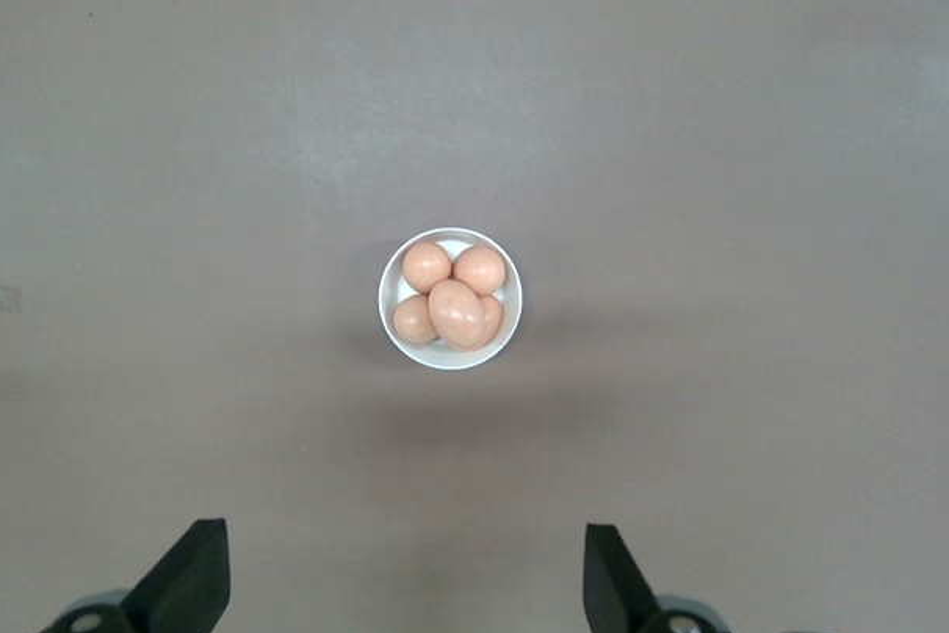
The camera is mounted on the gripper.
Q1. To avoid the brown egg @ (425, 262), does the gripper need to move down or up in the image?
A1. down

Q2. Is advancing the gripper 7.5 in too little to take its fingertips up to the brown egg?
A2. yes

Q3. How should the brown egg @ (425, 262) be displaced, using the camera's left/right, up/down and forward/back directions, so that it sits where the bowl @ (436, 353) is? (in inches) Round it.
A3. right: 0 in; down: 3 in; forward: 1 in

